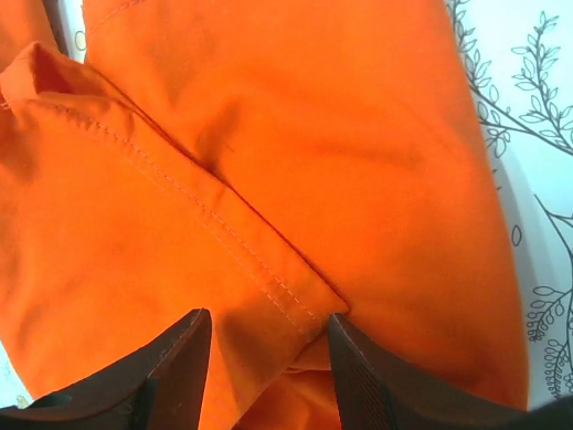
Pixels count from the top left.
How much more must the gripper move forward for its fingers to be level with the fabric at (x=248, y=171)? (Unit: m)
~0.045 m

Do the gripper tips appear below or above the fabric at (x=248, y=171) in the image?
below

